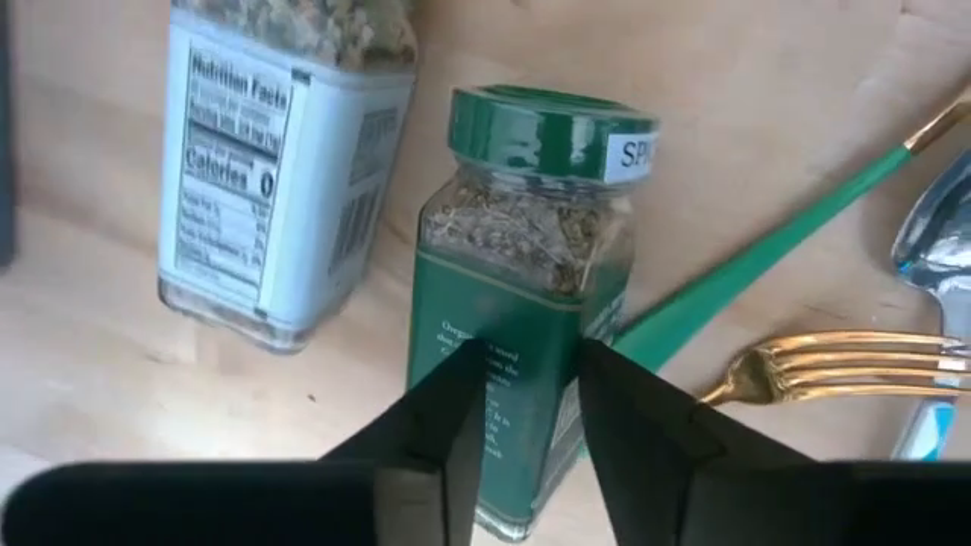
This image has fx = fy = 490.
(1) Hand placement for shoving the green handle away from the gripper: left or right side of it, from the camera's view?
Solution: left
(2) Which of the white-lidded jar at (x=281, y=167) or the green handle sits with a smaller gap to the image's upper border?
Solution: the white-lidded jar
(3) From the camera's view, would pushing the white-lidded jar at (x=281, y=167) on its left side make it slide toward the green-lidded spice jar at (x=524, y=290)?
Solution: yes
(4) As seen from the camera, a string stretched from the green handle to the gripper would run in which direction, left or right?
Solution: left
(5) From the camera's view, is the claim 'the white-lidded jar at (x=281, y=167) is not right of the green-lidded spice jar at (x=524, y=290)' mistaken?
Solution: no
